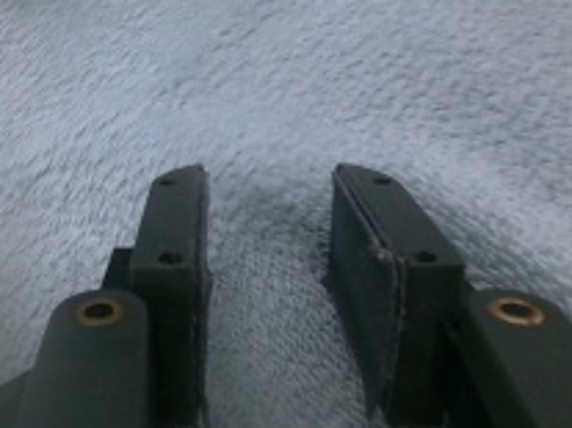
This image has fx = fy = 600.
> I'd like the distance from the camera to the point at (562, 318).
74 millimetres
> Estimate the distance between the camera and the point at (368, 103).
138 millimetres
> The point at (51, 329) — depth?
66 millimetres
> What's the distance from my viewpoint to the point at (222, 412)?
96 millimetres
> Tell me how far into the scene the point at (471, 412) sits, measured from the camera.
76 millimetres
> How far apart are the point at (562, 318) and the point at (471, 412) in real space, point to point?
15 millimetres
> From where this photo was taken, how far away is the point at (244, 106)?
141 millimetres
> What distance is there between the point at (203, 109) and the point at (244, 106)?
10 millimetres
